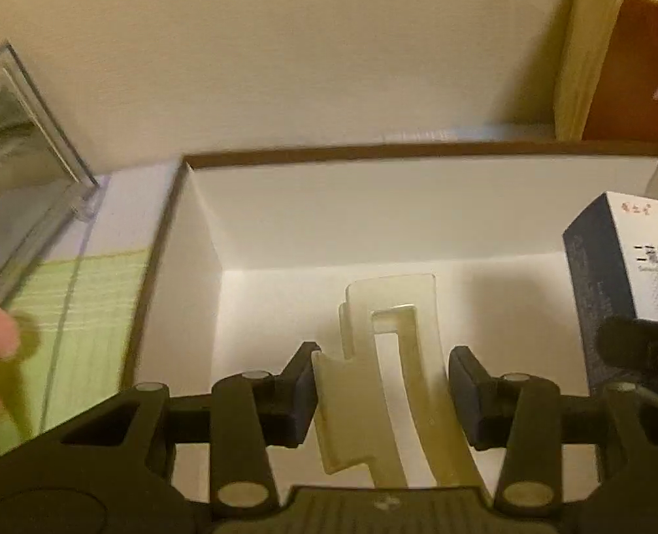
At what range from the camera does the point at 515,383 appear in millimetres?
98

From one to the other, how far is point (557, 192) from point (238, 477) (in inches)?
12.38

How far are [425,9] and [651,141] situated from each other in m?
0.228

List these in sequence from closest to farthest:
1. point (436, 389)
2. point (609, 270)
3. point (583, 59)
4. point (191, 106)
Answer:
1. point (436, 389)
2. point (609, 270)
3. point (583, 59)
4. point (191, 106)

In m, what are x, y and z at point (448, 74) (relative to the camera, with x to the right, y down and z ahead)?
(0.115, -0.189, 0.442)

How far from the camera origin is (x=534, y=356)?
31.8 cm

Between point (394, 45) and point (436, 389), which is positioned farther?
point (394, 45)

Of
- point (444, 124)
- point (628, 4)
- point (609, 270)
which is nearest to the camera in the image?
point (609, 270)

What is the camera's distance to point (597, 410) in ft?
0.277

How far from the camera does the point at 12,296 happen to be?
370mm

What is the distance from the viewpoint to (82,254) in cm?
40.3

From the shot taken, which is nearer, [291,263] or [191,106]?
[291,263]

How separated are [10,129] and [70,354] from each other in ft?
0.661

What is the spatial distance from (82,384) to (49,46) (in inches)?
11.55

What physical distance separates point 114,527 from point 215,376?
27.9 centimetres

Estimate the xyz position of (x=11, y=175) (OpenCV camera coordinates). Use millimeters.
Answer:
(-283, -74, 360)

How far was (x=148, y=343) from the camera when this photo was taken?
0.231 metres

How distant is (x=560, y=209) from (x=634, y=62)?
0.123 m

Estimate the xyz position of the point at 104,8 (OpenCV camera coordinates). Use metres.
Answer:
(-0.201, -0.216, 0.347)

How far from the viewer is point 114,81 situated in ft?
1.317

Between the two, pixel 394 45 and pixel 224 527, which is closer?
pixel 224 527

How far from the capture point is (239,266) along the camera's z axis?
14.88 inches

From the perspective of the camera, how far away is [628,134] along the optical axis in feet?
0.974
